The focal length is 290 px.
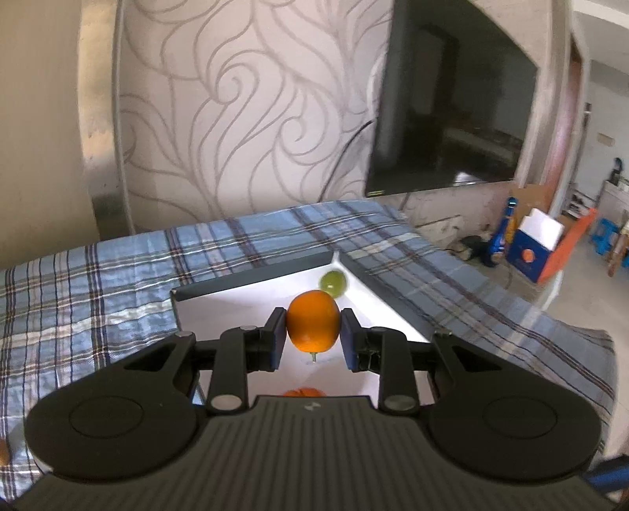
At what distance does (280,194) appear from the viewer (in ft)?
1.907

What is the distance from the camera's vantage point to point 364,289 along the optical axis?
10.90 inches

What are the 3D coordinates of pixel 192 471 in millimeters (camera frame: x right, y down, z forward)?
(-22, 40, 38)

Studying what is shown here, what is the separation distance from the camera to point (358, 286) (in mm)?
282

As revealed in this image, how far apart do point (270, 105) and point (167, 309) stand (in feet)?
1.270

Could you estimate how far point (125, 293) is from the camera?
26.0 cm

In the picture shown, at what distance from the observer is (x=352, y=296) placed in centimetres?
29.4

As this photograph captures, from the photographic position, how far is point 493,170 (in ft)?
2.923

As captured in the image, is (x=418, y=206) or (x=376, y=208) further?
(x=418, y=206)

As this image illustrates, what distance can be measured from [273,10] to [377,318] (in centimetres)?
49.8

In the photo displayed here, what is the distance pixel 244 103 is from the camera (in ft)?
1.472

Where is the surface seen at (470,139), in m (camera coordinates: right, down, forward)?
(0.445, -0.305, 0.709)

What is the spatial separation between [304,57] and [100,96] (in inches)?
13.92

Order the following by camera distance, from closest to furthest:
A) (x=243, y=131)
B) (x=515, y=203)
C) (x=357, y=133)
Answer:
1. (x=243, y=131)
2. (x=357, y=133)
3. (x=515, y=203)

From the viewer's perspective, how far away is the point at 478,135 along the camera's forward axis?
28.52 inches

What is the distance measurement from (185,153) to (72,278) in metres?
0.277

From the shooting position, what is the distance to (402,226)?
450 mm

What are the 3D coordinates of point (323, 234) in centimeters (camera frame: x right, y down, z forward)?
(1.4, -1.8, 40.7)

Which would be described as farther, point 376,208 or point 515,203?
point 515,203

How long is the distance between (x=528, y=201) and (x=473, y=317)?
123.3cm

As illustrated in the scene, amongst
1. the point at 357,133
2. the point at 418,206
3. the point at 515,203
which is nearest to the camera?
the point at 357,133

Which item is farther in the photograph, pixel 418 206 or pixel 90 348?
pixel 418 206

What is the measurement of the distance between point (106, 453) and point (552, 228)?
4.493 ft
